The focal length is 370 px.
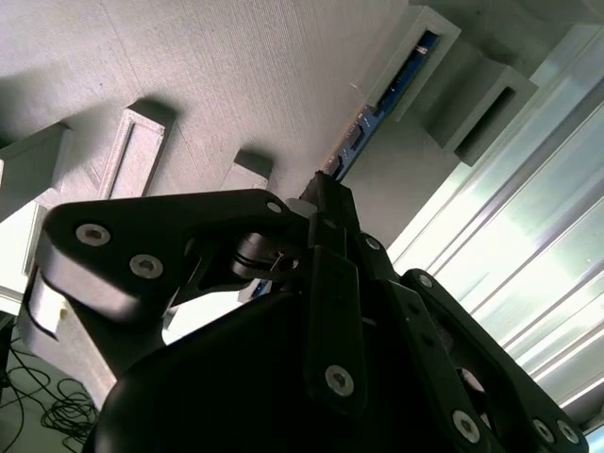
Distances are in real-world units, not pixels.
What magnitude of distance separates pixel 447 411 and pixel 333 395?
0.022 meters

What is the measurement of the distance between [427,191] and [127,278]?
145mm

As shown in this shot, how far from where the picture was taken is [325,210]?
0.419 ft

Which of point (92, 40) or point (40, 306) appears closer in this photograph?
point (40, 306)

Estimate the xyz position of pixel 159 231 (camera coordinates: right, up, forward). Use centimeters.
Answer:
(-3.2, -0.2, 8.4)

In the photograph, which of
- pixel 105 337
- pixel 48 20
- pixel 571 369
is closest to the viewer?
pixel 105 337

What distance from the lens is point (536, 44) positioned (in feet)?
0.473

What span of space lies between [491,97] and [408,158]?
0.044m

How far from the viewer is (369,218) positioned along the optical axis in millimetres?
186

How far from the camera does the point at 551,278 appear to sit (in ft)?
0.692

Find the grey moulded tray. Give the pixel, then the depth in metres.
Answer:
[236, 75], 0.151 metres

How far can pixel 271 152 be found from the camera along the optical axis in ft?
0.551

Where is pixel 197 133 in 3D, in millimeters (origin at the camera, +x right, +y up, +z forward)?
(-45, 40, 163)

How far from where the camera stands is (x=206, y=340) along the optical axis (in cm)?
6.8

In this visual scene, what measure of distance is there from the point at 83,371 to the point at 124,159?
0.370ft

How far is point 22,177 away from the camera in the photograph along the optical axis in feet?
0.482

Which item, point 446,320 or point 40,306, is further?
point 446,320

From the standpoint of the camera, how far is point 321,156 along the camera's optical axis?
169mm
